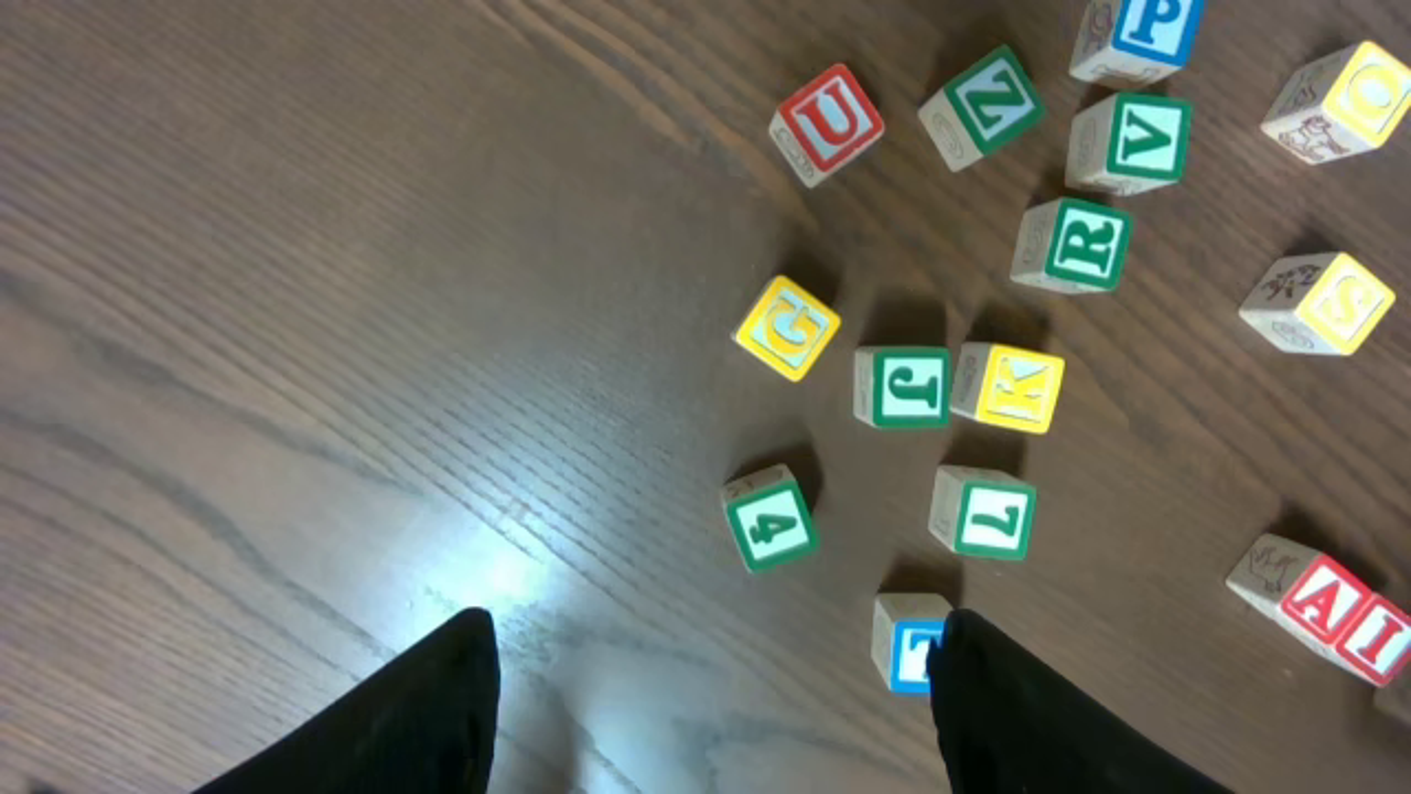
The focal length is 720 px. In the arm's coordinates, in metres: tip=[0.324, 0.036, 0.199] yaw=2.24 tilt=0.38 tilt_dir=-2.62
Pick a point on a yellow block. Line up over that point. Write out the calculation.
Yellow block: at (785, 331)
Spot straight below the gripper: (680, 438)
Error right in the picture ≈ 0.039 m
Error up in the picture ≈ 0.044 m
Picture right, in the arm's axes = (cos(yaw), sin(yaw)) = (cos(2.24), sin(2.24)) = (-0.620, 0.784)
Picture up, in the arm's axes = (-sin(yaw), cos(yaw)) = (-0.784, -0.620)
Move = error right × picture right + error up × picture up = 0.039 × (-0.620, 0.784) + 0.044 × (-0.784, -0.620) = (-0.059, 0.003) m
Target = tip + move = (0.324, 0.036) + (-0.059, 0.003) = (0.265, 0.039) m
Distance to move = √((-0.059)² + 0.003²) = 0.059 m
Lined up before moving (within 0.02 m)? 0.059 ≥ 0.02, so no
